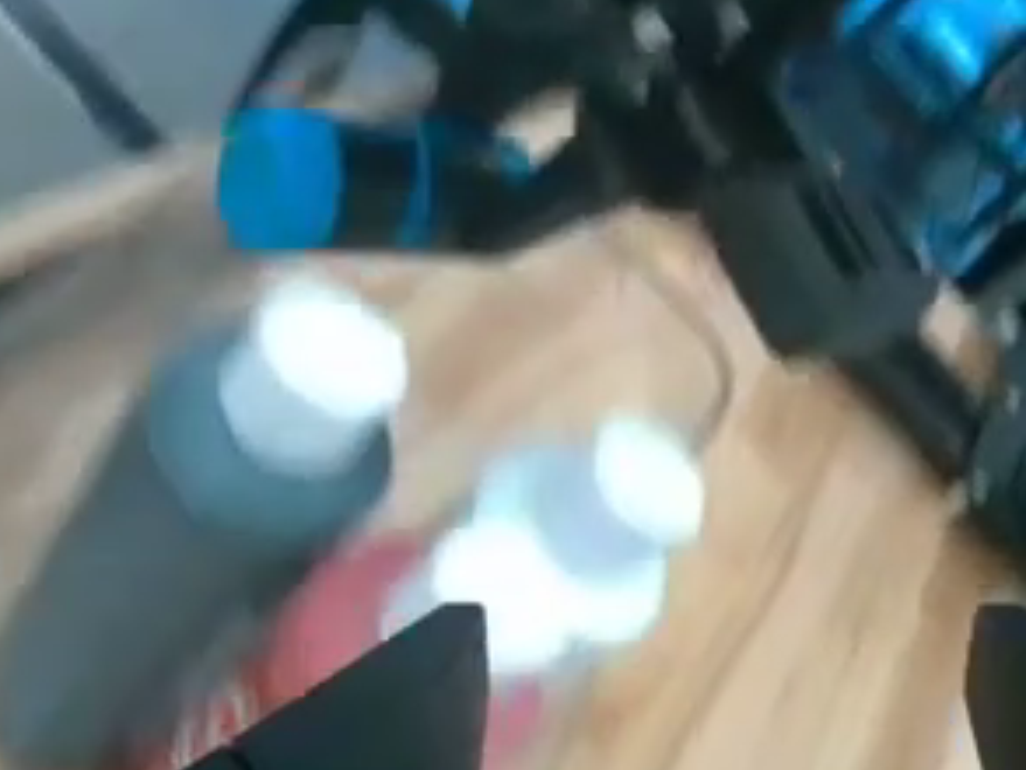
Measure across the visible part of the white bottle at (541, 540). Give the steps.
Physical size ≈ 4.8 cm
Opposite edges: (478, 492), (654, 625)
Apparent size = sqrt((654 - 478)^2 + (625 - 492)^2) = 221 px
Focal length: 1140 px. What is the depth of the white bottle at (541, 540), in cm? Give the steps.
Distance from the camera = focal length * physical size / apparent size = 1140 * 4.8 / 221 = 24.8 cm
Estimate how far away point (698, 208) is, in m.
0.234
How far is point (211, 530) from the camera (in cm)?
20.2
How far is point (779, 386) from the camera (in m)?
0.589
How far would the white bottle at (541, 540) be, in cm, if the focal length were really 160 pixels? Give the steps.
Distance from the camera = focal length * physical size / apparent size = 160 * 4.8 / 221 = 3.5 cm
